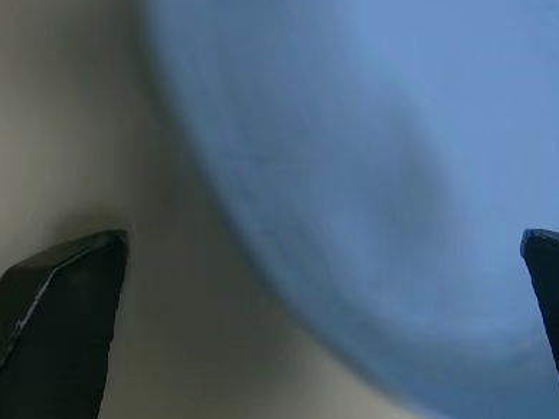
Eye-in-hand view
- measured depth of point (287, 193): 11.3 cm
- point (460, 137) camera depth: 14.8 cm
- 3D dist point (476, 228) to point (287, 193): 5.7 cm
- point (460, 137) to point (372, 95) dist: 3.0 cm
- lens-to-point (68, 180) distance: 9.4 cm
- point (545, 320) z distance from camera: 9.6 cm
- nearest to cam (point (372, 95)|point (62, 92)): point (62, 92)
